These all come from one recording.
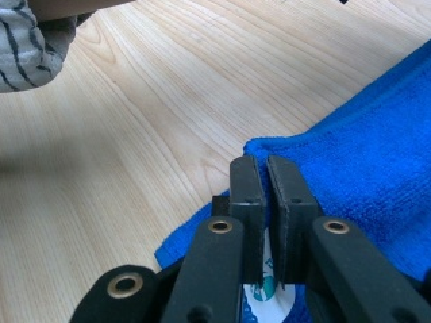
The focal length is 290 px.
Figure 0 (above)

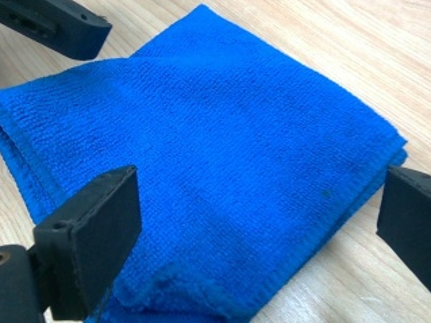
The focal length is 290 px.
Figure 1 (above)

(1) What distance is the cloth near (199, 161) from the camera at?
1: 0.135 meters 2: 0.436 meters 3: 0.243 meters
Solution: 1
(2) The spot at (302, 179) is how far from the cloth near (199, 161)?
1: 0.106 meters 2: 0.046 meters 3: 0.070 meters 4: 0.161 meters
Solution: 2
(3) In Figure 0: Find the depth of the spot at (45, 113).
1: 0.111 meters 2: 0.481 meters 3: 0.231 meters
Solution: 3
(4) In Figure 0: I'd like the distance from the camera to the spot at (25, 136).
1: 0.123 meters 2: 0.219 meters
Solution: 2
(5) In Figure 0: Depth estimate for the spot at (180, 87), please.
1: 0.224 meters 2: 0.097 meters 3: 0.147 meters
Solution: 1
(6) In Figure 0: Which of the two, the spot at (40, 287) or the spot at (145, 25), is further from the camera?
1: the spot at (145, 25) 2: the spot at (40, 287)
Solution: 1
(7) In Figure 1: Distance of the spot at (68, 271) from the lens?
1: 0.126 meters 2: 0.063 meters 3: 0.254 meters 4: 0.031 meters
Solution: 2
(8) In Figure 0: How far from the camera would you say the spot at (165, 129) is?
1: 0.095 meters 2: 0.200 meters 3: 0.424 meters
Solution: 2
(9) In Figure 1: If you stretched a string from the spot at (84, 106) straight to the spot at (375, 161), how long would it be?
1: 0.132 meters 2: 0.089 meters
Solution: 1
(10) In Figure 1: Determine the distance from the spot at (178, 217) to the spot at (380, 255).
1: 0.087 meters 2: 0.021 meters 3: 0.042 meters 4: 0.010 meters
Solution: 1
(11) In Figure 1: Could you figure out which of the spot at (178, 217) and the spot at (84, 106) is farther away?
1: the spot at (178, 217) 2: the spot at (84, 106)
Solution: 2
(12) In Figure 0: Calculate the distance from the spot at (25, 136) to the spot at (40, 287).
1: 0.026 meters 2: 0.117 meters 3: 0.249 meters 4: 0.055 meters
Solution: 2
